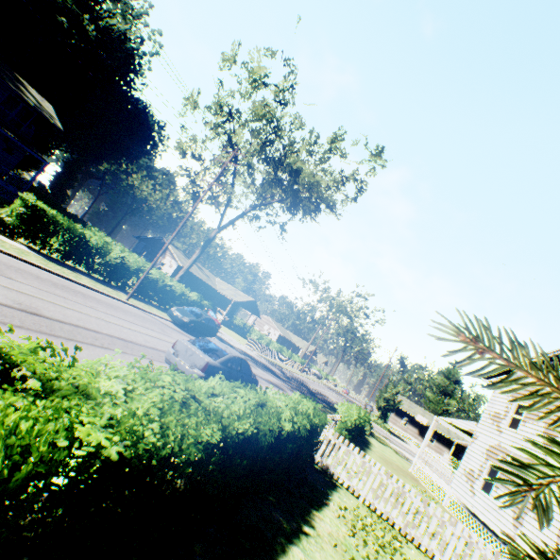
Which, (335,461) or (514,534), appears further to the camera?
(514,534)

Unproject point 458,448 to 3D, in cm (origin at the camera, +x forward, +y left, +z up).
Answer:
(5233, -3100, -2913)

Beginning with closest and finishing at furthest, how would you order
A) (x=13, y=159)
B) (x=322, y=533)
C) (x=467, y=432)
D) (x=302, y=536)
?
(x=302, y=536) < (x=322, y=533) < (x=467, y=432) < (x=13, y=159)

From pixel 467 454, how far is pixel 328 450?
1261 cm

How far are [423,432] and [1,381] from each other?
215 feet

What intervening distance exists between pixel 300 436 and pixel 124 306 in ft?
42.5

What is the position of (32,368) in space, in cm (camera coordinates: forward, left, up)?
(235, 190, -68)

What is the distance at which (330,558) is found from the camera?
571cm

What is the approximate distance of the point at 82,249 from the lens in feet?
58.4

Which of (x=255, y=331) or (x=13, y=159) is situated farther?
(x=255, y=331)

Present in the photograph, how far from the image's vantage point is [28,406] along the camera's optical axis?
1881mm

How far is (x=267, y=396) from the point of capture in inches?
236

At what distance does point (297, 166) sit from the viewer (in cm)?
2383

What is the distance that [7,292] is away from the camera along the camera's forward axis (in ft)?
27.8

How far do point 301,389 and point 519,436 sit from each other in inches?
727

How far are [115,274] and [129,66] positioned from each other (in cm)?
4741

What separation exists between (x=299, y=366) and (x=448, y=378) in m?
35.2

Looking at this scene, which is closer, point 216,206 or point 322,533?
point 322,533

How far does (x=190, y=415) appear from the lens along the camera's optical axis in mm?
3199

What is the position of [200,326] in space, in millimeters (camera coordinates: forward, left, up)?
(21877, 5704, -3320)

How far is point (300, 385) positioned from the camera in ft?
109

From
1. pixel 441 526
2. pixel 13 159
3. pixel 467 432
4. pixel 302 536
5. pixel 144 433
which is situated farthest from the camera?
pixel 13 159

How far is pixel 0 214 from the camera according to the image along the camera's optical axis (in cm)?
1430
